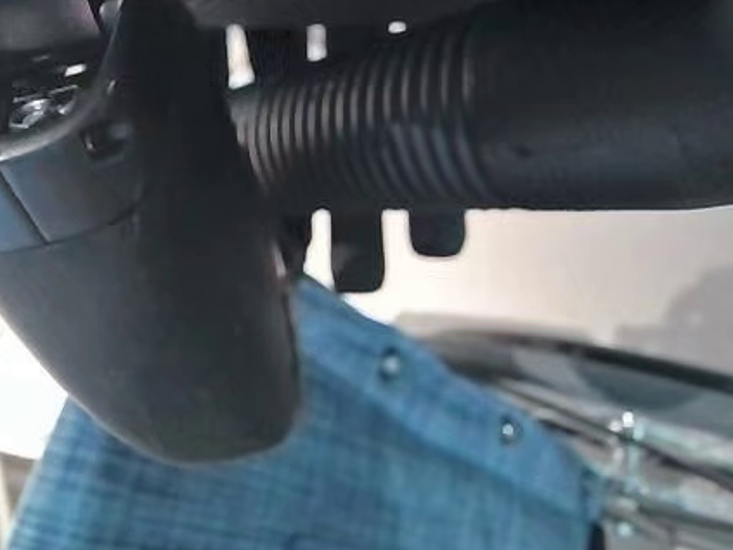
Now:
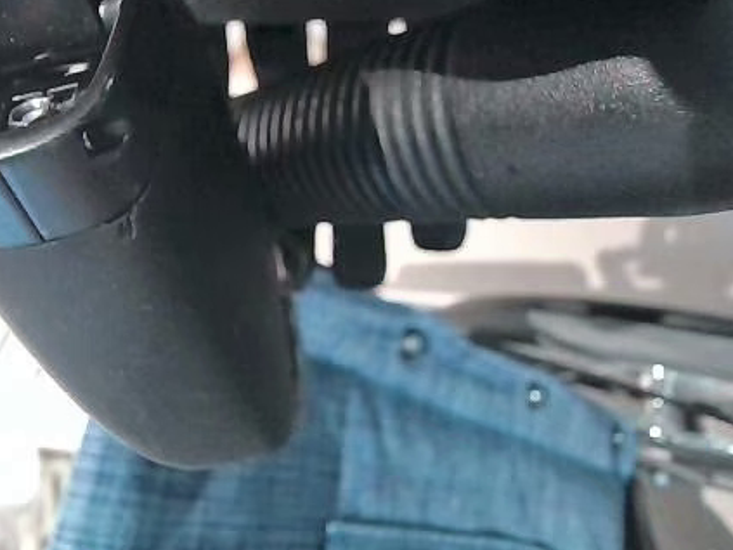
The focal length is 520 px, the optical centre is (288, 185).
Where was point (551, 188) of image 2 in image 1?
on the gripper
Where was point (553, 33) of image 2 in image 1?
on the gripper
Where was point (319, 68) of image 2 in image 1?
on the gripper
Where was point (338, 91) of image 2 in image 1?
on the gripper
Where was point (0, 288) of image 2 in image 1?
on the gripper
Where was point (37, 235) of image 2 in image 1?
on the gripper
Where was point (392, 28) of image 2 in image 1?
on the gripper
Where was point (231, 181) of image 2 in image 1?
on the gripper
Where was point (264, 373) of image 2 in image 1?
on the gripper
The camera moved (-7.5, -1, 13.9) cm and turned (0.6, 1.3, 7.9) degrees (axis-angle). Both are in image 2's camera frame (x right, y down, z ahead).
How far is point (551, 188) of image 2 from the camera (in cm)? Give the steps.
Match in image 1: it moves with the camera, so can't triangulate
Estimated depth ≈ 6.6 cm
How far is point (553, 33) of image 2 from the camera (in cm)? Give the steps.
Match in image 1: it moves with the camera, so can't triangulate
Estimated depth ≈ 6.1 cm
